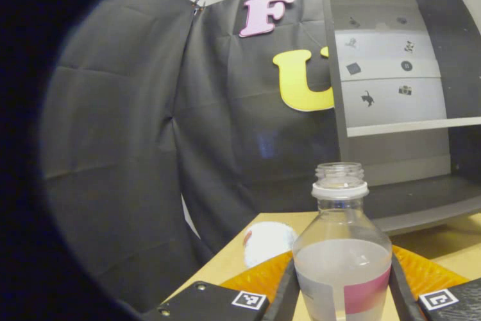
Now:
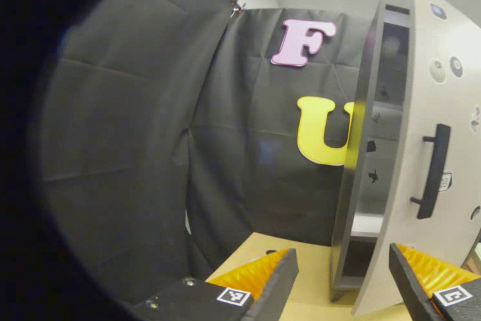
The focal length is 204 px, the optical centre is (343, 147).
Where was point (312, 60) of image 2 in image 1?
[279, 24]
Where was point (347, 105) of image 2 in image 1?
[322, 50]
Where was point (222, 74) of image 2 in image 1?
[196, 59]
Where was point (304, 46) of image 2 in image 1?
[269, 15]
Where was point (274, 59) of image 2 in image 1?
[242, 33]
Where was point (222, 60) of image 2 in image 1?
[193, 48]
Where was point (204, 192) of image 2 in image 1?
[199, 179]
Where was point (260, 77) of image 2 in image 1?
[231, 51]
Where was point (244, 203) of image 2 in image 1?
[242, 180]
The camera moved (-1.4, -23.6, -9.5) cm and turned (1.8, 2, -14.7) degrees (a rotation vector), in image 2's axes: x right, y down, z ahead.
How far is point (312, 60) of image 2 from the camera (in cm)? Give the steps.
Match in image 1: (279, 24)
Lens distortion: too large to triangulate
Estimated depth ≈ 90.1 cm
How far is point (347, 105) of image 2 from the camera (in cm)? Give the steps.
Match in image 1: (322, 50)
Lens distortion: too large to triangulate
Estimated depth ≈ 88.9 cm
